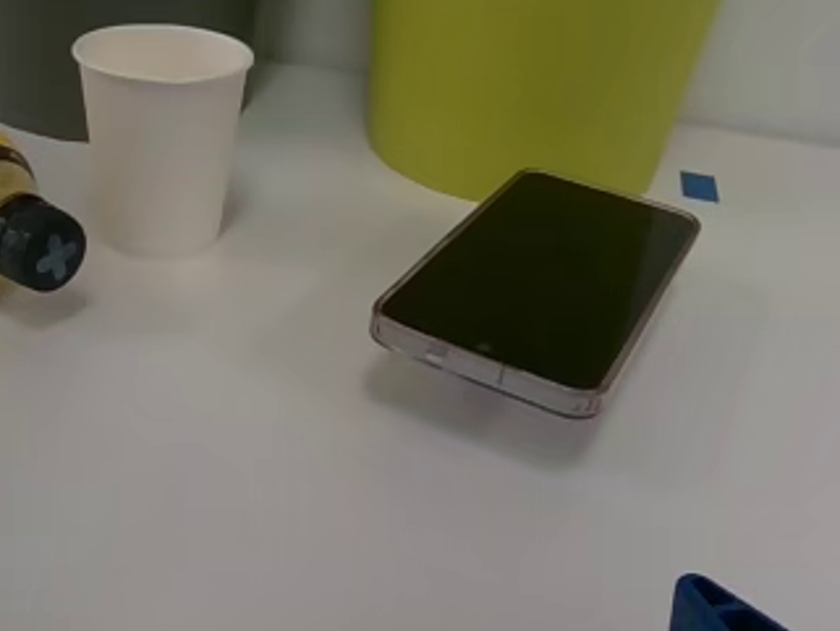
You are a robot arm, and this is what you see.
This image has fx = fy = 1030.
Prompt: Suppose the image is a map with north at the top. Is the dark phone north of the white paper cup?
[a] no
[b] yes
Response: [a] no

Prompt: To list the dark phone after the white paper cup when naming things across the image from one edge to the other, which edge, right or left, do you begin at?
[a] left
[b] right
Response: [a] left

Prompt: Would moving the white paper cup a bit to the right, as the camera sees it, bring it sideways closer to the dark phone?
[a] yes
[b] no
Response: [a] yes

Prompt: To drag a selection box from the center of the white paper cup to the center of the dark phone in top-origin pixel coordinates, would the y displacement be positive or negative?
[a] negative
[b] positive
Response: [b] positive

